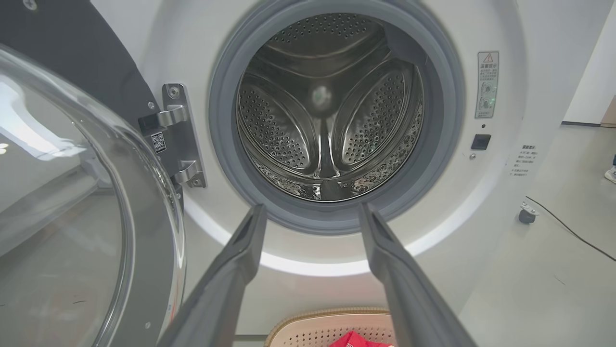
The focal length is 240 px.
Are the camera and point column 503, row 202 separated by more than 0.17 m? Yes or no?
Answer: yes
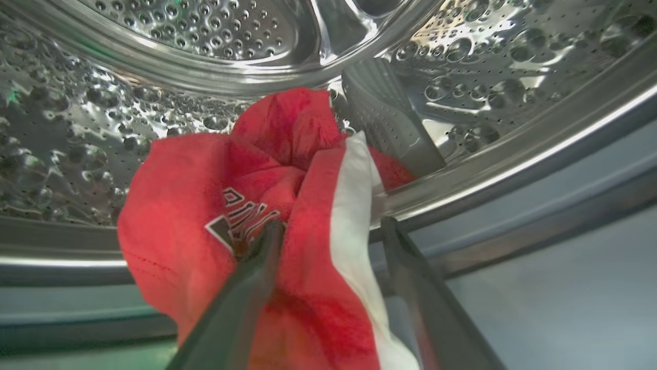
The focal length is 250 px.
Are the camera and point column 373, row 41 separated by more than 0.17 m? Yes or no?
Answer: yes
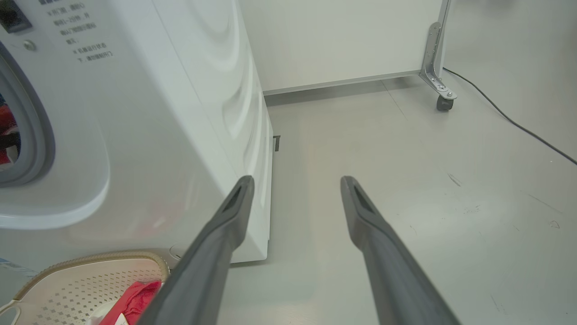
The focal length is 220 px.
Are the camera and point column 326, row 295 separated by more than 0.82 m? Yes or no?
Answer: no
